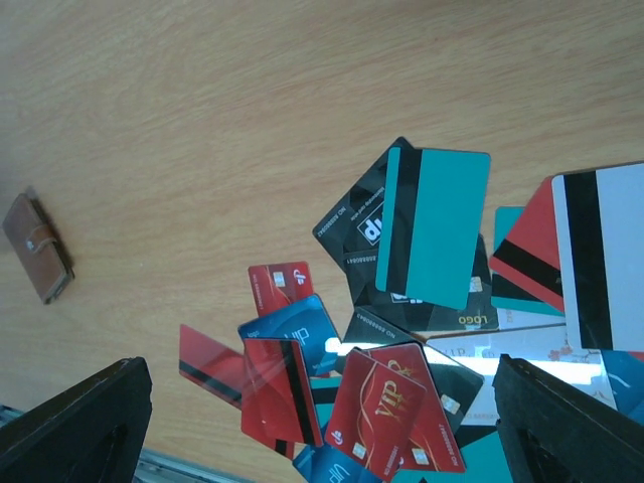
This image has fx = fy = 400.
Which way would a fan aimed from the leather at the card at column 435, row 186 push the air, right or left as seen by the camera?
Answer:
right
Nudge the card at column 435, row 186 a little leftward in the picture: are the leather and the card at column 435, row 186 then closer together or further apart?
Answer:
closer together
